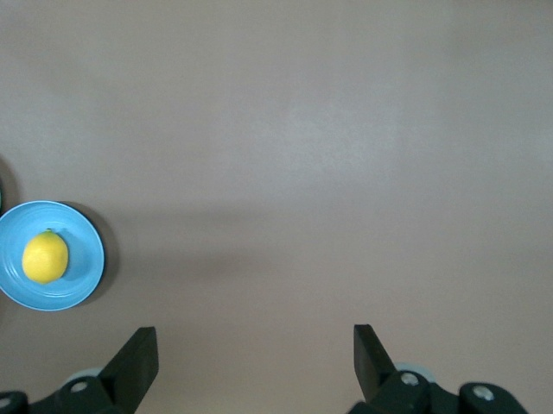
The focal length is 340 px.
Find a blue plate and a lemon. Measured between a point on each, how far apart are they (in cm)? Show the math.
Blue plate: at (28, 219), depth ≈ 58.6 cm
Lemon: at (45, 260), depth ≈ 54.5 cm
Difference across the image ≈ 9.0 cm
Depth difference = 58.6 - 54.5 = 4.1 cm
Straight-line distance = √(difference across the image² + depth difference²) = √(9.0² + 4.1²) = 9.9 cm
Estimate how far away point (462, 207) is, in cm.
61.8
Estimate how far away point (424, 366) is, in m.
0.65
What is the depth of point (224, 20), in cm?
57.1
